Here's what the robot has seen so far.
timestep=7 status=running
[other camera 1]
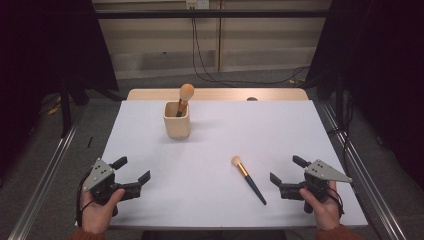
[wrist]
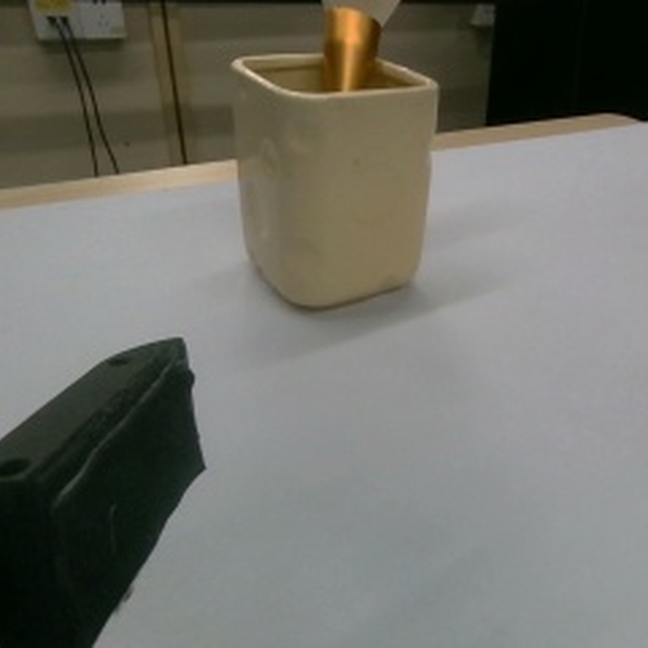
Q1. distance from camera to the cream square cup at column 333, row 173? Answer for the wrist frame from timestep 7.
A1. 25.7 centimeters.

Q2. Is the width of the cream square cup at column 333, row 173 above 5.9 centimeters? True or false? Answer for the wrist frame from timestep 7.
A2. True.

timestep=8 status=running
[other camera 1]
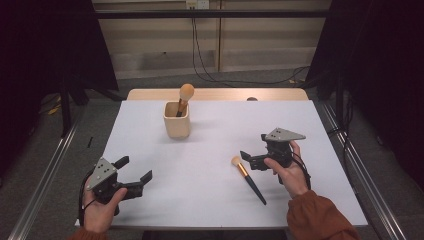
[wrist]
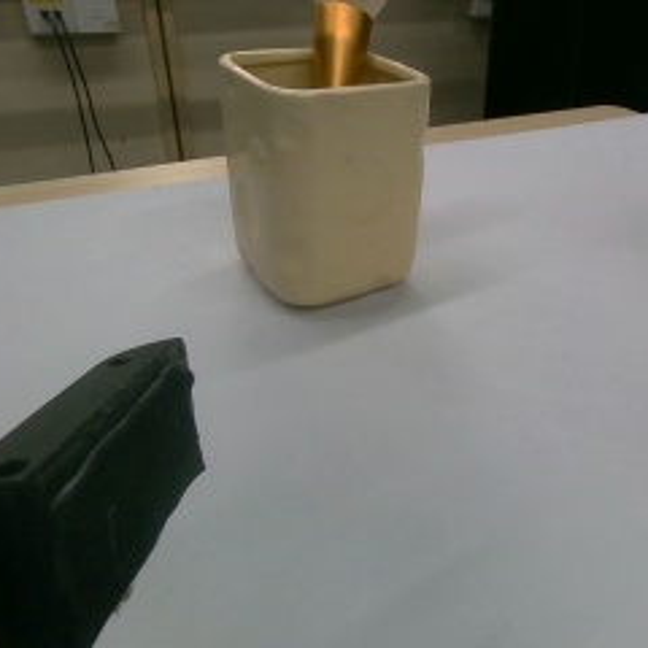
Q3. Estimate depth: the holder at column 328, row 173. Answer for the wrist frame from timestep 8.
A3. 25.4 centimeters.

